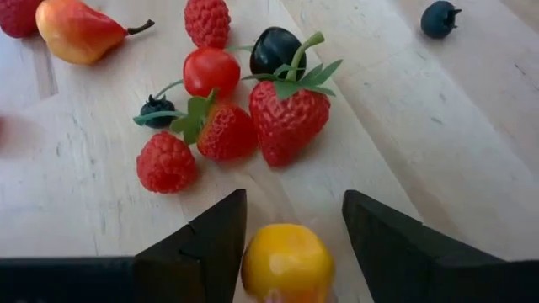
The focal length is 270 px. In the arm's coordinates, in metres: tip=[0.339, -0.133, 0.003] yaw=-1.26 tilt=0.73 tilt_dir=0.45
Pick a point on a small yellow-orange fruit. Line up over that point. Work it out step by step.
Small yellow-orange fruit: at (286, 261)
Spot straight below the gripper: (297, 201)
Error right in the image ~ -0.002 m
Error up in the image ~ -0.022 m
Image right, in the arm's axes = (cos(yaw), sin(yaw)) = (cos(-1.26), sin(-1.26)) = (0.306, -0.952)
Image up, in the arm's axes = (-sin(yaw), cos(yaw)) = (0.952, 0.306)
Move = error right * image right + error up * image up = -0.002 * (0.306, -0.952) + (-0.022) * (0.952, 0.306) = (-0.022, -0.005) m
Target = tip + move = (0.339, -0.133) + (-0.022, -0.005) = (0.317, -0.138) m
Distance to move = sqrt((-0.022)**2 + (-0.005)**2) = 0.023 m
Lined up before the move (within 0.02 m)? 0.023 >= 0.02, so no
